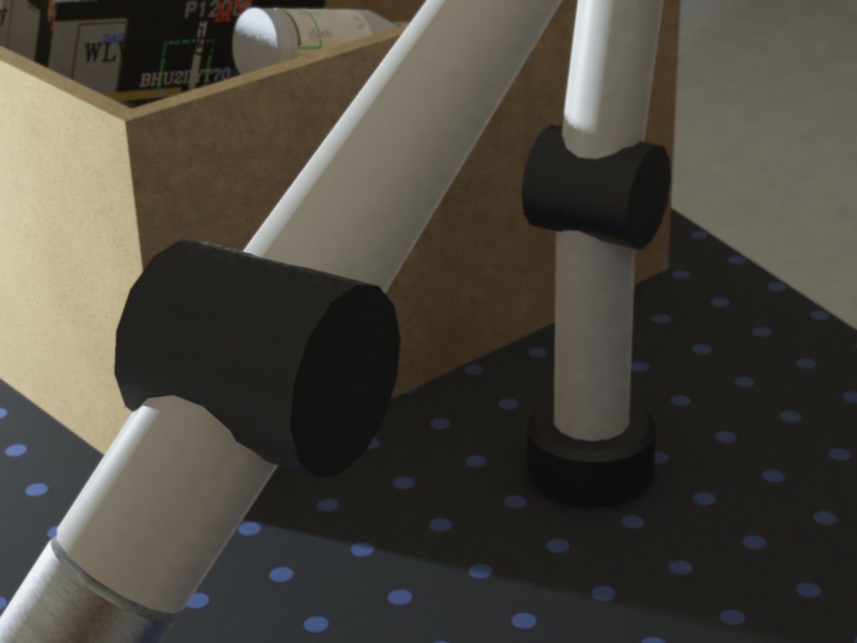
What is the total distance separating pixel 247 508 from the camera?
464mm

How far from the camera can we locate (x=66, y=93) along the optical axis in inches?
33.56

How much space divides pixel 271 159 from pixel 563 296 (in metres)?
0.17

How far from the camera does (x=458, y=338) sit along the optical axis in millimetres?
1032

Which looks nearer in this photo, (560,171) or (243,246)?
(560,171)

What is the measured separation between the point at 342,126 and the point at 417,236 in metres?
0.04

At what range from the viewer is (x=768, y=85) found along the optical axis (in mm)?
3528

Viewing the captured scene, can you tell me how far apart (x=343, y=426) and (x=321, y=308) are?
0.04 m

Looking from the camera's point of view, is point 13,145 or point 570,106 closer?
point 570,106

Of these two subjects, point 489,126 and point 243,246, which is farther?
point 489,126

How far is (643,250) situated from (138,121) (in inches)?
16.37

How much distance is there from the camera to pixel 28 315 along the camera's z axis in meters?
0.98

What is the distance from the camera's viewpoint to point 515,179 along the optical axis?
3.334 feet

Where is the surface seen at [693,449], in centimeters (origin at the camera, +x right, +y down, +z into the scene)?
(14.8, 7.1, 95.5)

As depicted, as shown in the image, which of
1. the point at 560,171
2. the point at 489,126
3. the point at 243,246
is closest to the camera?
the point at 560,171

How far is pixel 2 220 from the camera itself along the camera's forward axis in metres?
0.96

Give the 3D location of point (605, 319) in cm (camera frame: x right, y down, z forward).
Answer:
(8.9, -0.1, 86.7)

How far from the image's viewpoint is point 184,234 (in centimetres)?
86.4

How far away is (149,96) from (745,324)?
16.40 inches

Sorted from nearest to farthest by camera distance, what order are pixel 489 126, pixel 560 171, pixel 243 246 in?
pixel 560 171, pixel 243 246, pixel 489 126

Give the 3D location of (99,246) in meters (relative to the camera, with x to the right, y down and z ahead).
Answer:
(-0.169, -0.038, 0.882)

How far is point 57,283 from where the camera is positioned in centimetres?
93.6

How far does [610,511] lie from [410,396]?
6.38 inches
